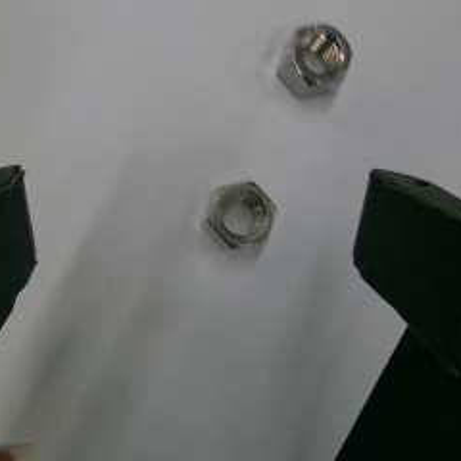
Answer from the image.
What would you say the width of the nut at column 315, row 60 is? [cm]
2
